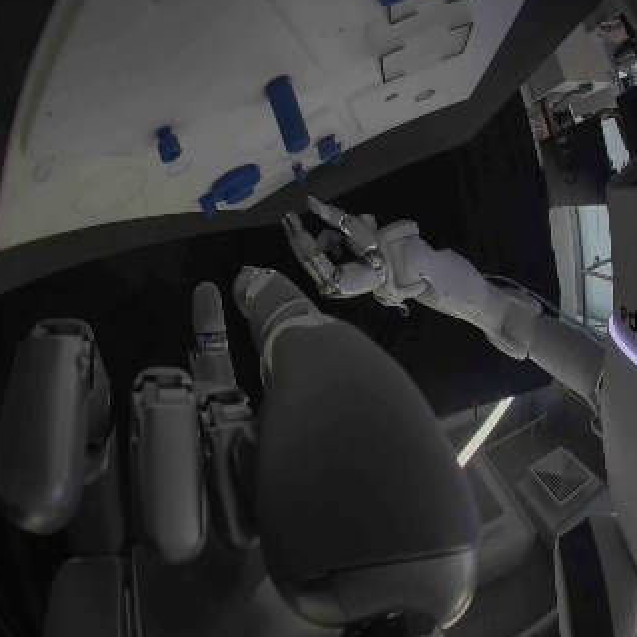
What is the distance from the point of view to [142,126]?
0.11 meters

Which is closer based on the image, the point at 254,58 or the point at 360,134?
the point at 254,58

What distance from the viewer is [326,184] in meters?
0.55

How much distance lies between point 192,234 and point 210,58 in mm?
377

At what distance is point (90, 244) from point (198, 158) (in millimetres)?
158

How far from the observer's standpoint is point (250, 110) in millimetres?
158

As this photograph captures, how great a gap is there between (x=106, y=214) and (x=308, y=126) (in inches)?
7.83

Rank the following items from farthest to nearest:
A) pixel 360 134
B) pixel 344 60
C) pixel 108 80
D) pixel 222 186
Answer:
pixel 360 134 → pixel 222 186 → pixel 344 60 → pixel 108 80

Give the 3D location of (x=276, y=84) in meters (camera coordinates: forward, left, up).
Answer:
(0.138, 0.020, 0.111)

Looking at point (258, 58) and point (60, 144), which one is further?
point (258, 58)

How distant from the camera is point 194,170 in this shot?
217 millimetres

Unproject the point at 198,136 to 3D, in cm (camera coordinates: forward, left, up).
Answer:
(15.5, 7.6, 10.1)

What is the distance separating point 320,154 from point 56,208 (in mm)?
260

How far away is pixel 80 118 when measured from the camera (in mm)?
76

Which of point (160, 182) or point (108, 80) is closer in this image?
point (108, 80)

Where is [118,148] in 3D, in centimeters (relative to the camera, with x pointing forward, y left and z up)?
(11.0, 10.4, 7.9)

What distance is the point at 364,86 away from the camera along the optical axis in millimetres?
204

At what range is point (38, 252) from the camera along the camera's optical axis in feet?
0.53

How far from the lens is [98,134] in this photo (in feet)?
0.30

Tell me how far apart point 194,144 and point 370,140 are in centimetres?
30.4

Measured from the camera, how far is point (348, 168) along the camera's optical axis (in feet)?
1.65

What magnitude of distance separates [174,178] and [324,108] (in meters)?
0.14

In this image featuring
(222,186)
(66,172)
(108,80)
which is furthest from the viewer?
(222,186)
